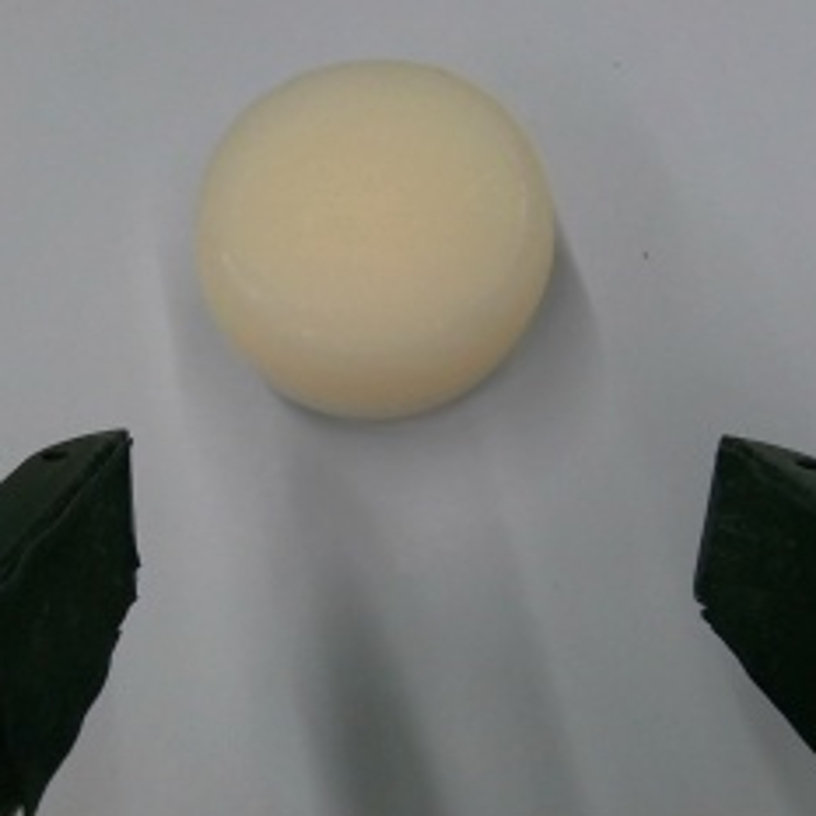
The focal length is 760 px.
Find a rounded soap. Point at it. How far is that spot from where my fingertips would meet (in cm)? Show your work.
Where the fingertips would meet: pixel (402, 460), depth ≈ 11.2 cm
Rounded soap: pixel (376, 211), depth ≈ 12.8 cm
Forward = object depth - fingertip depth = 12.8 - 11.2 = 1.6 cm
Right of the fingertips ≈ -0.3 cm
Down from the fingertips ≈ -4.1 cm
Total distance = √(forward² + right² + down²) = √(1.6² + (-0.3)² + (-4.1)²) = 4.4 cm
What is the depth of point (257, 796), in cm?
13.7
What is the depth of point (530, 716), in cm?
13.8
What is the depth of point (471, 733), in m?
0.138
